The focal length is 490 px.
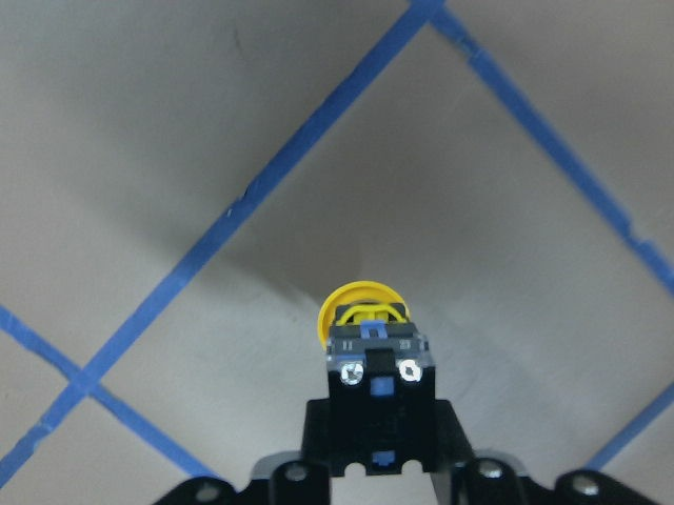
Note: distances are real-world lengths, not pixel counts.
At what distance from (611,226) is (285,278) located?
0.161 m

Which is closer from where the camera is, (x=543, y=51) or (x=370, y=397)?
(x=370, y=397)

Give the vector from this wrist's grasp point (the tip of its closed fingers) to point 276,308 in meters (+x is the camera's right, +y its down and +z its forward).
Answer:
(-0.043, -0.031, 0.076)

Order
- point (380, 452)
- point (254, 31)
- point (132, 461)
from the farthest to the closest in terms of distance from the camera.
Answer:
point (132, 461) > point (254, 31) > point (380, 452)

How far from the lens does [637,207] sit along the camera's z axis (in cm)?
23.8

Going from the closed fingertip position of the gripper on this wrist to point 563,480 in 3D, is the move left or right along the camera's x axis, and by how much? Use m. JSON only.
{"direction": "right", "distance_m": 0.037}

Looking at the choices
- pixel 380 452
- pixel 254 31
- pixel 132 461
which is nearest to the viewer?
pixel 380 452

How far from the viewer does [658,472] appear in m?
0.263

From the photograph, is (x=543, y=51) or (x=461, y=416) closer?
(x=543, y=51)

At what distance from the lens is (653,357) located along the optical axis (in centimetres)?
25.2

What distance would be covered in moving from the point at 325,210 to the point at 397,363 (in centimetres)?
10.6

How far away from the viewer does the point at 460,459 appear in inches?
4.73

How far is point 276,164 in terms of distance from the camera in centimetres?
22.5

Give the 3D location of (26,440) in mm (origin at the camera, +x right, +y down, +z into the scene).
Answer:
(-153, 91, 237)

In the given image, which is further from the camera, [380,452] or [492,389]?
[492,389]

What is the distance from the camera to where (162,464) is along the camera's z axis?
0.245 metres

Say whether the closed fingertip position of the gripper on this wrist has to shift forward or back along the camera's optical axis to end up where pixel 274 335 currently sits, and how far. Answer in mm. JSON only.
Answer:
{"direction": "forward", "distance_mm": 78}

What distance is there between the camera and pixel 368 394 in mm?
135

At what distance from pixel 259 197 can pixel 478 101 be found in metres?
0.110

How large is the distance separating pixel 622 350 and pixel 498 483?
0.593 feet

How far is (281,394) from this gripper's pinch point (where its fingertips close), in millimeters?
94

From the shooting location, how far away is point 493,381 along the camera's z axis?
0.248m

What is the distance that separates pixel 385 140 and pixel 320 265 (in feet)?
0.217

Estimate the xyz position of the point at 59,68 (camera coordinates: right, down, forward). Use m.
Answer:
(-0.123, -0.081, 0.213)

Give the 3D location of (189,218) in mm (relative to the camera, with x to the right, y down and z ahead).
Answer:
(-70, -17, 226)

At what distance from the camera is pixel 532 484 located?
115 millimetres

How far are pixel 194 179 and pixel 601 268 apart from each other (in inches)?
7.95
